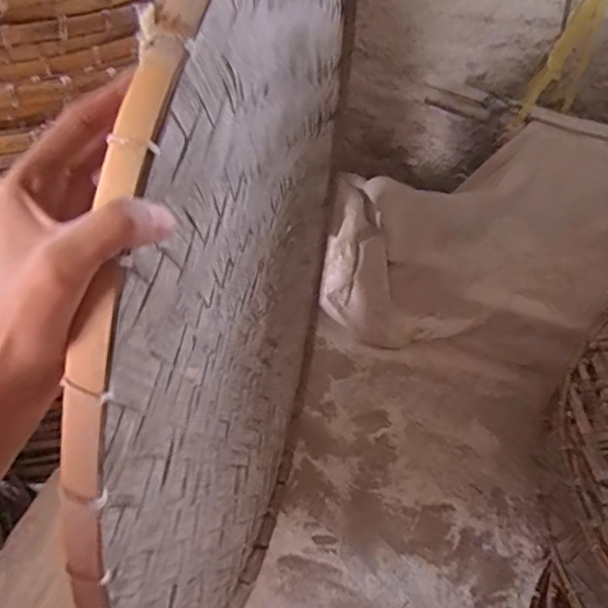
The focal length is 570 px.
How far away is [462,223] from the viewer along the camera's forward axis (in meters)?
0.996

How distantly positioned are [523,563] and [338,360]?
1.324 feet

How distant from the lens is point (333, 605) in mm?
721

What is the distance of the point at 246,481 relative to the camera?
663 mm

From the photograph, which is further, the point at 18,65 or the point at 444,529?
the point at 444,529

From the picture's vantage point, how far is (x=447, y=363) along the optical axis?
1024 millimetres

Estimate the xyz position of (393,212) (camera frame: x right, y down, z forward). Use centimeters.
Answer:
(16.3, -16.8, 101.4)

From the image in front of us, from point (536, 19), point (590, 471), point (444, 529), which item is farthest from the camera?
point (536, 19)

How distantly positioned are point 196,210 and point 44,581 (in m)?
0.482

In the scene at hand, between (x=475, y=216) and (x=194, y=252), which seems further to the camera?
(x=475, y=216)

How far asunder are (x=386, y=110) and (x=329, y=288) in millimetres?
408

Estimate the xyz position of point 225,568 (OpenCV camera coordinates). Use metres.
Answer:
(-0.079, 0.266, 0.610)

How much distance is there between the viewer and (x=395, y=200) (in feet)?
3.323

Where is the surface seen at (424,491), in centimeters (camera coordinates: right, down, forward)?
(17.4, 26.6, 84.2)

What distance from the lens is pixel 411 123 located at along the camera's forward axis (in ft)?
3.748

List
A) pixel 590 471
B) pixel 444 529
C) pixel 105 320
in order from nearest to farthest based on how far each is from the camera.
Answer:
pixel 105 320 < pixel 590 471 < pixel 444 529

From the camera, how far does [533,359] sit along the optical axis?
1010mm

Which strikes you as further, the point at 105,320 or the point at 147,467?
the point at 147,467

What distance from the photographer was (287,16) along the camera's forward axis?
437mm

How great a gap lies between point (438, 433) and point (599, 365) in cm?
26.4

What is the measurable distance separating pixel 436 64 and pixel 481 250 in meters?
0.373

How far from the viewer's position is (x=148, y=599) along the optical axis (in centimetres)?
41.0

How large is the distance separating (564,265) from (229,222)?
2.515 ft
